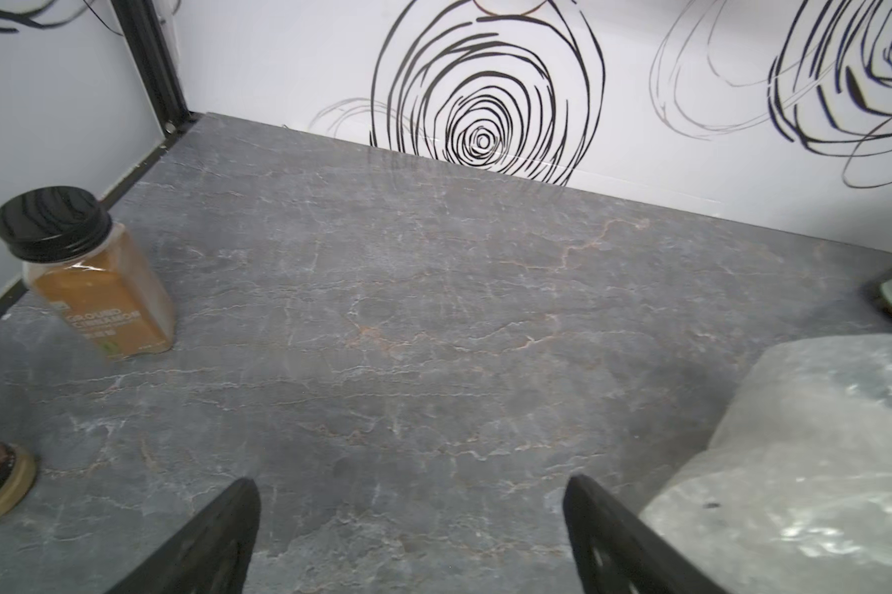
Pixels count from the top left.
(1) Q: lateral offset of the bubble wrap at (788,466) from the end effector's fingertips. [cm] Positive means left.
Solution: -20.1
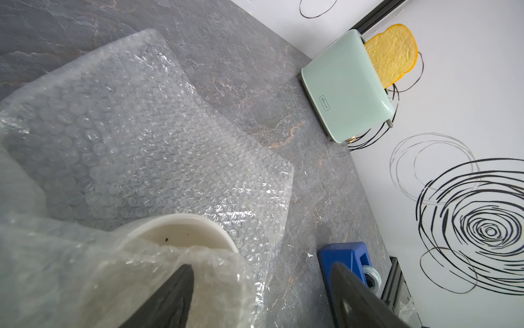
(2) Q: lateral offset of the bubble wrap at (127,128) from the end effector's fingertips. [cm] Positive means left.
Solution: 12.7
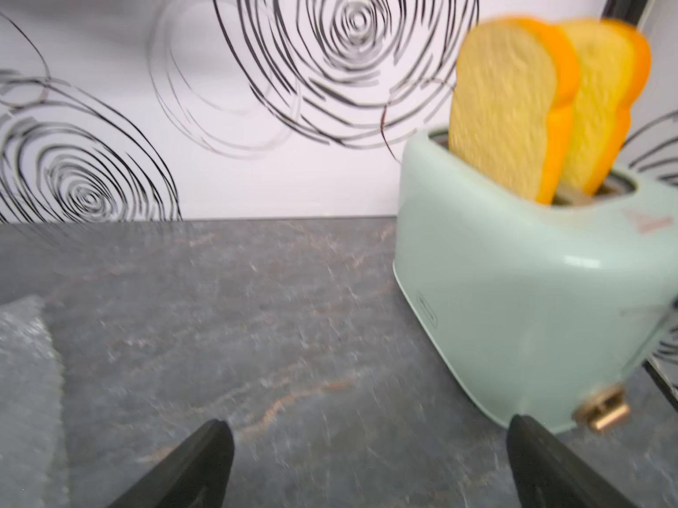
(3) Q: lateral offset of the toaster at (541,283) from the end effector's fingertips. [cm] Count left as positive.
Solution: -8.8
